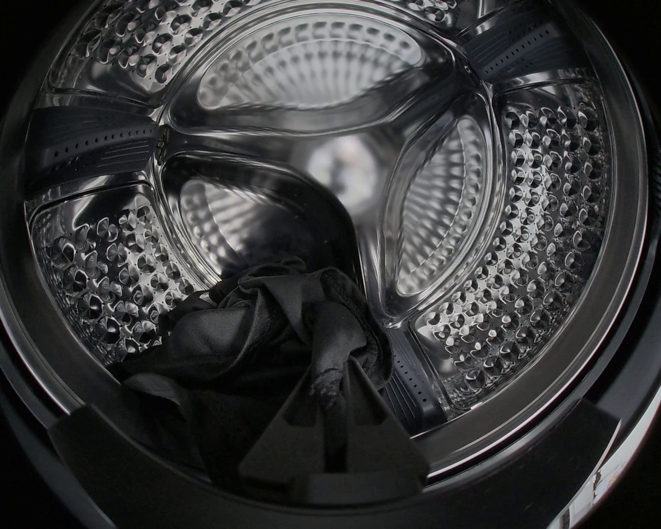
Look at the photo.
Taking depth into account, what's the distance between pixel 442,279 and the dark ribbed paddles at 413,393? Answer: 17.9 cm.
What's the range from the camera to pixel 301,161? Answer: 16.2 cm.
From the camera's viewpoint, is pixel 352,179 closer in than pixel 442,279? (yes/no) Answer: Yes.
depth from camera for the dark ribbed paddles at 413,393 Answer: 14.6 cm.
